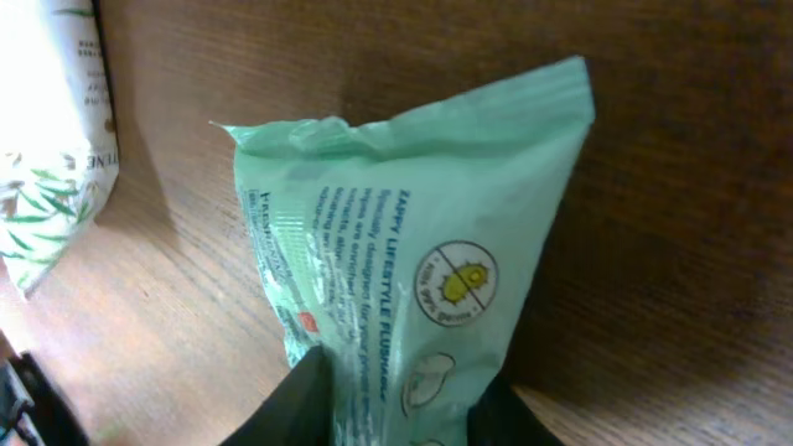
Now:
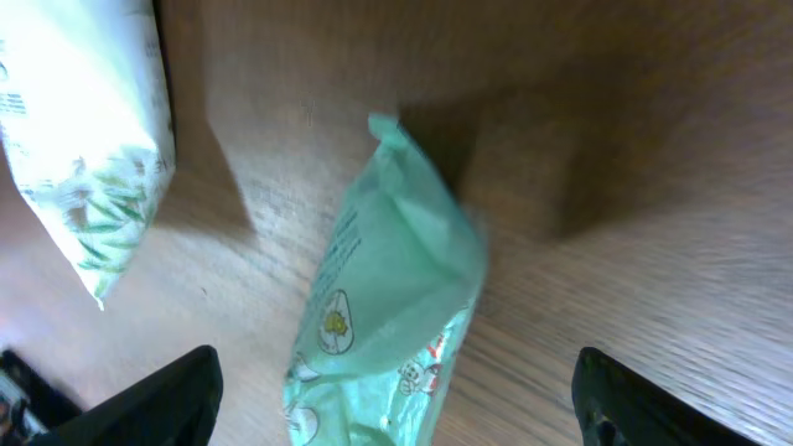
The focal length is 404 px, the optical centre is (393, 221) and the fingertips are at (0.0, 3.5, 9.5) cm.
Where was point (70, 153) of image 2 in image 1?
[10, 146]
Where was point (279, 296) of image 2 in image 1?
[198, 299]
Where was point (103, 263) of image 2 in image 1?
[28, 254]
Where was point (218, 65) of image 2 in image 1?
[141, 63]
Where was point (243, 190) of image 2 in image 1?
[166, 190]
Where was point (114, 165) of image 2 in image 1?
[45, 158]
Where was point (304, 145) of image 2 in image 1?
[215, 144]
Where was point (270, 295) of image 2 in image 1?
[191, 297]
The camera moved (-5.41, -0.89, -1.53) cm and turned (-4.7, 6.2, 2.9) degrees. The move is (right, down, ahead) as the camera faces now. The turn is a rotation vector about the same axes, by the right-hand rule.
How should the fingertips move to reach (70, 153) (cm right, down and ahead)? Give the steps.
Same point in image 1: (10, 146)
Lens distortion: small
Without the rotation = (10, 146) rotated by (4.7, -6.2, -2.9) degrees = (-96, 123)
Parallax in x = -96 - 70 = -166 px
Pixels from centre = -96 - 393 = -489 px
Depth = (focal length * move right - pixels from centre * move ahead) / parallax = (404 * (-5.41) - (-489) * (-1.53)) / (-166) = (-2185.64 - 748.17) / (-166) = -2933.81 / (-166) = 17.7 cm
Right of the camera ≈ -14.4 cm
Down from the camera ≈ -3.1 cm
Offset = (right, down, depth) - fingertips = (-14.4, -3.1, 17.7) - (0.0, 3.5, 9.5) = (-14.4, -6.6, 8.2) cm
Would the fingertips close on that exact spot? no
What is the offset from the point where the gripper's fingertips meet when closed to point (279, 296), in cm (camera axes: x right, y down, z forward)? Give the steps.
Same point in image 1: (198, 299)
Lens distortion: small
Without the rotation = (198, 299) rotated by (4.7, -6.2, -2.9) degrees = (148, 280)
Parallax in x = 148 - 279 = -131 px
Pixels from centre = 148 - 393 = -245 px
Depth = (focal length * move right - pixels from centre * move ahead) / parallax = (404 * (-5.41) - (-245) * (-1.53)) / (-131) = (-2185.64 - 374.85) / (-131) = -2560.49 / (-131) = 19.5 cm
Right of the camera = (x - centre x) * depth / focal length = (279 - 393) * 19.5 / 404 = -5.5 cm
Down from the camera = (y - centre y) * depth / focal length = (296 - 221) * 19.5 / 404 = 3.6 cm
Offset = (right, down, depth) - fingertips = (-5.5, 3.6, 19.5) - (0.0, 3.5, 9.5) = (-5.5, 0.1, 10.0) cm
Would the fingertips close on that exact spot? no
